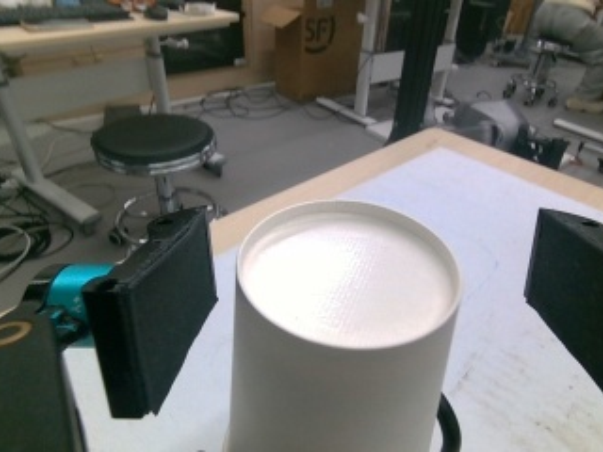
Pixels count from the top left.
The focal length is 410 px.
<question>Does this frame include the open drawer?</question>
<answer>no</answer>
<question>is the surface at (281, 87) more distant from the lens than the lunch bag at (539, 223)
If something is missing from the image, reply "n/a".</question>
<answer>n/a</answer>
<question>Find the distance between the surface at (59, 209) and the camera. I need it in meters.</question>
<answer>Its depth is about 1.54 meters.</answer>
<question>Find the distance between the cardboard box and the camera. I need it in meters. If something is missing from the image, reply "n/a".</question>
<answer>I'd estimate 2.43 meters.</answer>
